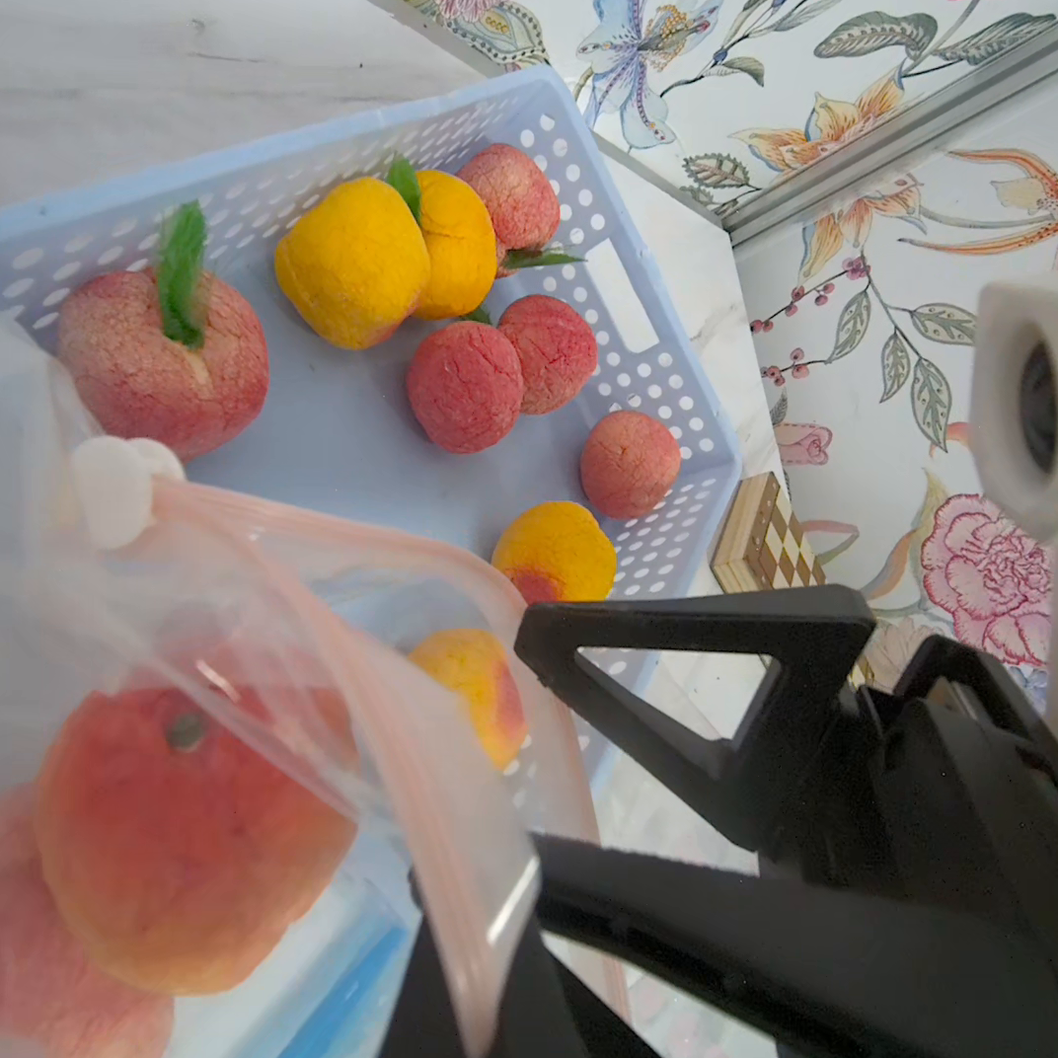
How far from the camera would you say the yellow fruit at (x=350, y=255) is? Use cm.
26.4 centimeters.

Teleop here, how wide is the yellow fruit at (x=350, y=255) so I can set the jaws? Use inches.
2.4 inches.

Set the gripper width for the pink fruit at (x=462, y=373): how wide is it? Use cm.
5.6 centimeters.

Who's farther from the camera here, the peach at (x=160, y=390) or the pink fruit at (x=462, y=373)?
The pink fruit.

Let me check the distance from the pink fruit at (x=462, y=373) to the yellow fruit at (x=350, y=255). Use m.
0.071 meters.

